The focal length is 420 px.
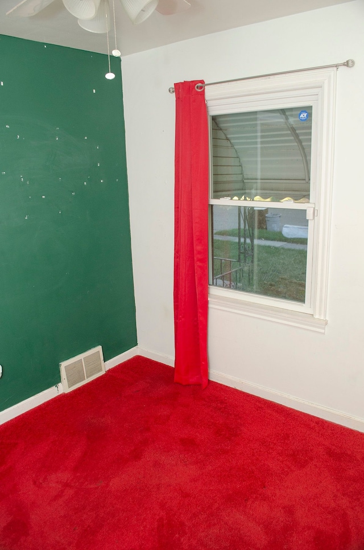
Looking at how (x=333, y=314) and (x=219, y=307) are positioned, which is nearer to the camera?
(x=333, y=314)

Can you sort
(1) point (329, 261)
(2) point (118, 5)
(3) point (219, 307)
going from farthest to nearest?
1. (3) point (219, 307)
2. (1) point (329, 261)
3. (2) point (118, 5)

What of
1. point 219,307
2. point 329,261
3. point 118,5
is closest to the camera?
point 118,5

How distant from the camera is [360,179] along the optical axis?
2.31 metres

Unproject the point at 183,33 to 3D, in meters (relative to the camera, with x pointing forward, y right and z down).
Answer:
(2.63, 0.01, -1.50)

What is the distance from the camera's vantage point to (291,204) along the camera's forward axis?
8.55 ft

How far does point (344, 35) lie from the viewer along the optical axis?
2.21 metres

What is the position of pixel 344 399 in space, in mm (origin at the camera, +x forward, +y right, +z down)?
(2609, 1003, 765)

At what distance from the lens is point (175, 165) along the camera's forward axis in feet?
9.53

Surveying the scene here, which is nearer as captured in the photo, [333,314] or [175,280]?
[333,314]

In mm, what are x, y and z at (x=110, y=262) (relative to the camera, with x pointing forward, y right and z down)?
(3334, -561, -101)

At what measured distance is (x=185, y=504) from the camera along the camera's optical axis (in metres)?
2.09

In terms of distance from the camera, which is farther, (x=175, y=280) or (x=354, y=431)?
(x=175, y=280)

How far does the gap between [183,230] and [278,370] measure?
3.77 feet

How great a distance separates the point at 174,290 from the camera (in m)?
3.13

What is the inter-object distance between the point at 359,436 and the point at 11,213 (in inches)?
98.7

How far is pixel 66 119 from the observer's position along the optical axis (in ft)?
9.40

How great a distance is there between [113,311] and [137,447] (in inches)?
47.6

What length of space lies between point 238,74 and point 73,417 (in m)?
2.44

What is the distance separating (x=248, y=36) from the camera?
2.53 m

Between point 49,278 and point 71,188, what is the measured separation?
0.64 m

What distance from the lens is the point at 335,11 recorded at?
7.25ft

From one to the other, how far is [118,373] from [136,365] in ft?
0.61
